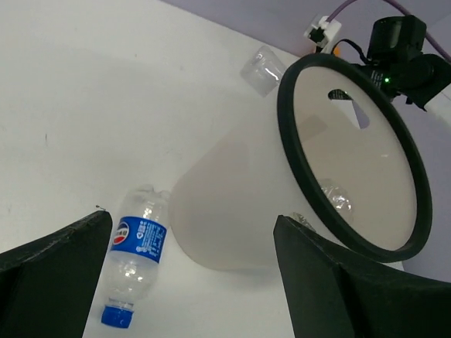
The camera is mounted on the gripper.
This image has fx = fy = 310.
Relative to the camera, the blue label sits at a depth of thirty-three centimetres.
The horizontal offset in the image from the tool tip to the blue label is six centimetres to the left.
